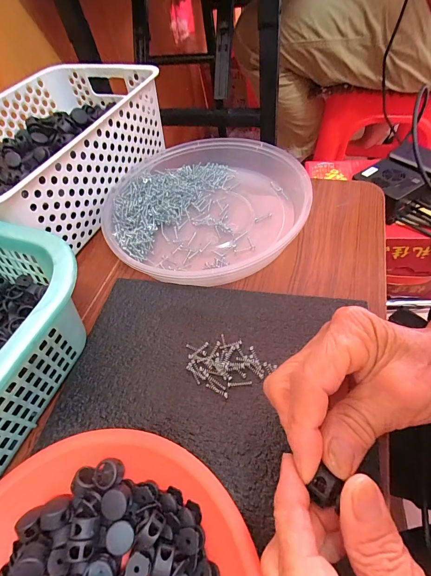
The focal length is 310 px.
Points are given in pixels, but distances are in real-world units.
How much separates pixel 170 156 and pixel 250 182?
0.119 metres

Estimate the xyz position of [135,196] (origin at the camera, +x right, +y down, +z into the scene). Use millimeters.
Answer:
(-101, -115, 387)

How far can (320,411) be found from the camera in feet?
0.475

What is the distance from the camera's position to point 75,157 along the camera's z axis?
0.318m

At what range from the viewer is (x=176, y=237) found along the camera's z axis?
1.193 ft

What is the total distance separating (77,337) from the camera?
27.4 cm

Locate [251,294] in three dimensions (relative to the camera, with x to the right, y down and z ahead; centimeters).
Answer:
(3.5, 0.7, 29.8)

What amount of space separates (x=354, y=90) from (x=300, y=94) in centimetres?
11.7

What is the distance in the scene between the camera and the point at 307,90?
70.1cm

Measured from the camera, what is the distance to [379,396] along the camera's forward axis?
15.2 cm

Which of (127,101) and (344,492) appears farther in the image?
(127,101)

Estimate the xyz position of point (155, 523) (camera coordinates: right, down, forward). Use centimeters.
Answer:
(-3.5, 13.6, 17.8)

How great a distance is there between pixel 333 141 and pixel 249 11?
371 millimetres

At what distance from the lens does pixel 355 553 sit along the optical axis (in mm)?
129

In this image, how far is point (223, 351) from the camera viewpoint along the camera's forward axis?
263 millimetres

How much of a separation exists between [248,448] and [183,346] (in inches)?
3.83

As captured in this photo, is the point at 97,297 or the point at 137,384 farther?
the point at 97,297

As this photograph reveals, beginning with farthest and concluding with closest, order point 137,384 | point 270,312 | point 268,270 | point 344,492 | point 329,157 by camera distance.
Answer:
point 329,157, point 268,270, point 270,312, point 137,384, point 344,492

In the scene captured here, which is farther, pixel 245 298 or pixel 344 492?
pixel 245 298

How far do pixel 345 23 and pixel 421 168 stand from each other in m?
0.340

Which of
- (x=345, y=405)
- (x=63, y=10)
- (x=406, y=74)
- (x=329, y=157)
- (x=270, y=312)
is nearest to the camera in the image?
(x=345, y=405)

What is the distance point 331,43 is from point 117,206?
55.2cm

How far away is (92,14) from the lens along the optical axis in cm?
68.1
